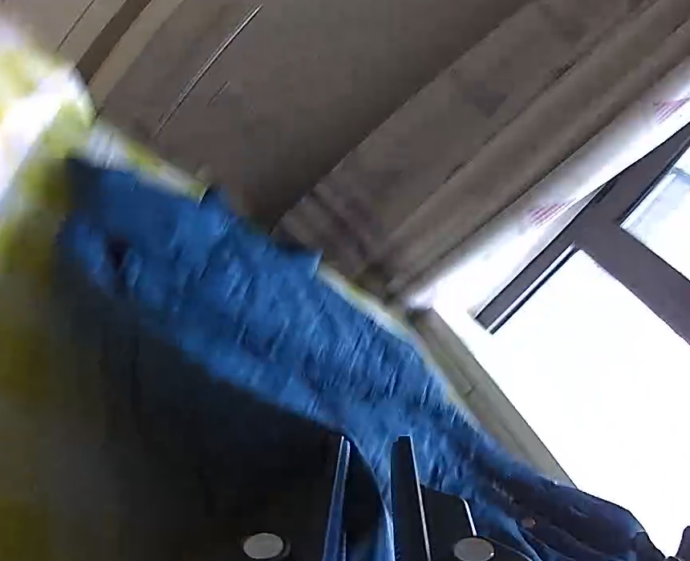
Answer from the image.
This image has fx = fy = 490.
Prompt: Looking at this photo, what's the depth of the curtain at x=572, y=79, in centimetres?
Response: 110.8 centimetres

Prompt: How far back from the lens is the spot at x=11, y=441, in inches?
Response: 7.5 inches

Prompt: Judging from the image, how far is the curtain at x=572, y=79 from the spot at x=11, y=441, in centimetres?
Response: 132.3 centimetres

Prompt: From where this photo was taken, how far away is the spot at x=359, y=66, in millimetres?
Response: 1441 millimetres

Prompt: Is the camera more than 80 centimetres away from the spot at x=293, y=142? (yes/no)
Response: Yes

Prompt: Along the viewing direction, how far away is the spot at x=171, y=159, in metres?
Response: 1.370 metres

